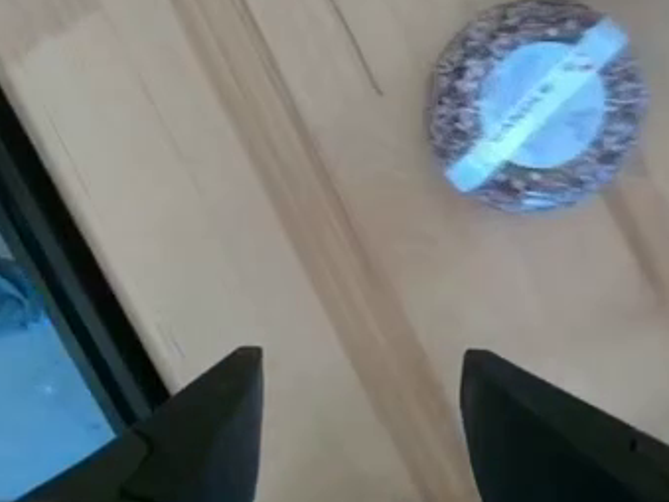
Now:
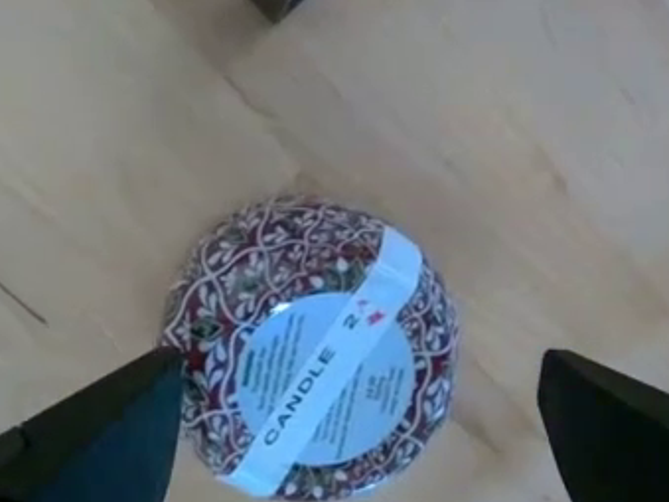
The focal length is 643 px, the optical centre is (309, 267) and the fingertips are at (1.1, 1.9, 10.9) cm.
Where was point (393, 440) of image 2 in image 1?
[579, 161]
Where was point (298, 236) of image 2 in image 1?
[545, 4]
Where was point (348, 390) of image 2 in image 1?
[554, 116]
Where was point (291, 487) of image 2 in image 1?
[501, 176]
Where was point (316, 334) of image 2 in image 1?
[542, 71]
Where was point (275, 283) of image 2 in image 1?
[523, 29]
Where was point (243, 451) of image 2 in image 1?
[475, 142]
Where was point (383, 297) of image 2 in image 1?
[594, 54]
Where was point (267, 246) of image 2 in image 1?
[523, 8]
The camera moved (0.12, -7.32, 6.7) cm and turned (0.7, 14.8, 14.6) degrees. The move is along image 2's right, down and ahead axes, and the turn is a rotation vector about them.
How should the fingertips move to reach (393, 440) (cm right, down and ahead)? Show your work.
Same point in image 1: (579, 161)
Lens distortion: small
Without the rotation = (579, 161) rotated by (-0.7, -14.8, -14.6) degrees = (369, 135)
Parallax in y = 135 - 440 = -305 px
Pixels from centre = 135 - 267 = -132 px
Depth = (focal length * move down - pixels from centre * move ahead) / parallax = (643 * (-7.32) - (-132) * 6.7) / (-305) = (-4706.76 - (-884.4)) / (-305) = -3822.36 / (-305) = 12.5 cm
Right of the camera = (x - centre x) * depth / focal length = (393 - 309) * 12.5 / 643 = 1.6 cm
Down from the camera = (y - centre y) * depth / focal length = (440 - 267) * 12.5 / 643 = 3.4 cm
Offset = (right, down, depth) - fingertips = (1.6, 3.4, 12.5) - (1.1, 1.9, 10.9) = (0.5, 1.5, 1.6) cm
Between the fingers? no
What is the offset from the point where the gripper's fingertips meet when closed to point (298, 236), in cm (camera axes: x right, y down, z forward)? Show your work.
Same point in image 1: (545, 4)
Lens distortion: small
Without the rotation = (545, 4) rotated by (-0.7, -14.8, -14.6) degrees = (303, -3)
Parallax in y = -3 - 236 = -239 px
Pixels from centre = -3 - 267 = -270 px
Depth = (focal length * move down - pixels from centre * move ahead) / parallax = (643 * (-7.32) - (-270) * 6.7) / (-239) = (-4706.76 - (-1809)) / (-239) = -2897.76 / (-239) = 12.1 cm
Right of the camera = (x - centre x) * depth / focal length = (298 - 309) * 12.1 / 643 = -0.2 cm
Down from the camera = (y - centre y) * depth / focal length = (236 - 267) * 12.1 / 643 = -0.6 cm
Offset = (right, down, depth) - fingertips = (-0.2, -0.6, 12.1) - (1.1, 1.9, 10.9) = (-1.3, -2.5, 1.2) cm
Between the fingers? no
